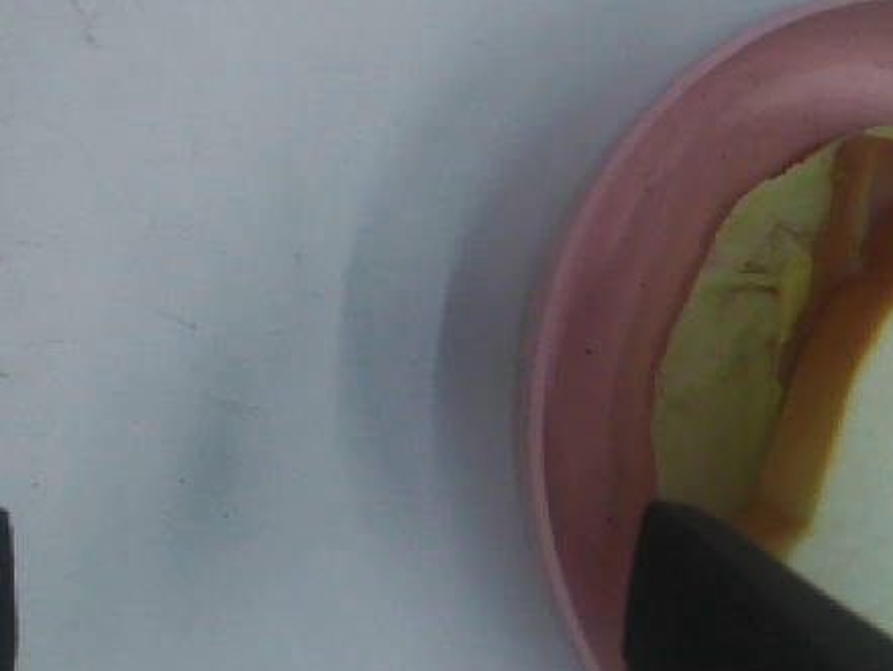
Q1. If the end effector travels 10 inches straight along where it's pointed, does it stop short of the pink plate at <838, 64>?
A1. no

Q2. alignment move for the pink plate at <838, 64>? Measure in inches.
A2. Approximately 5.1 inches to the right and 1.6 inches up.

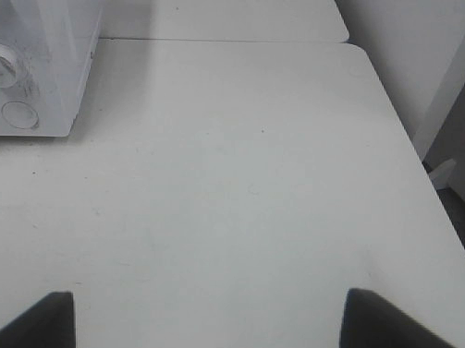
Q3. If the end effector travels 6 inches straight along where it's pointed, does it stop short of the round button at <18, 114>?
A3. yes

